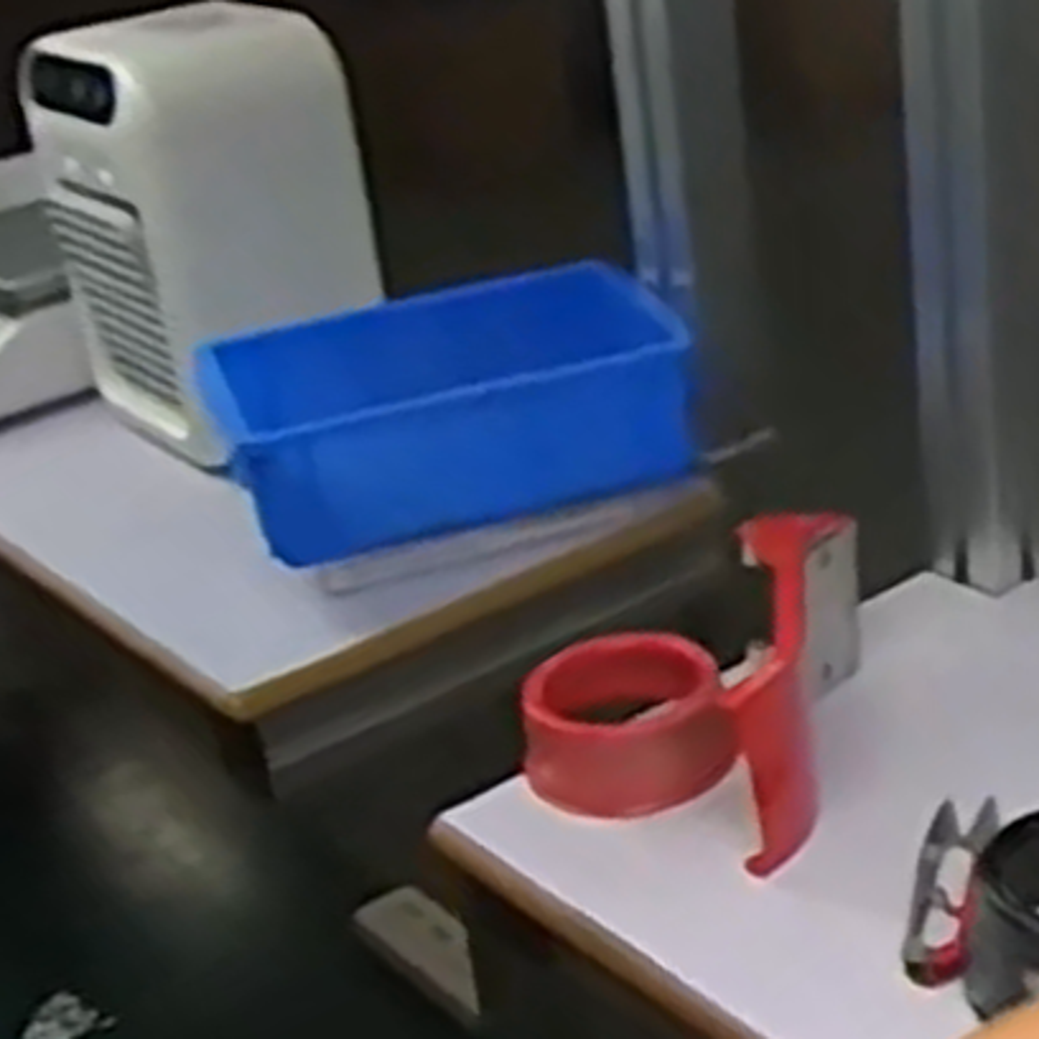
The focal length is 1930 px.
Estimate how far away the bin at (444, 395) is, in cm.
84.3
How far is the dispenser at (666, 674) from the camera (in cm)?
70.3
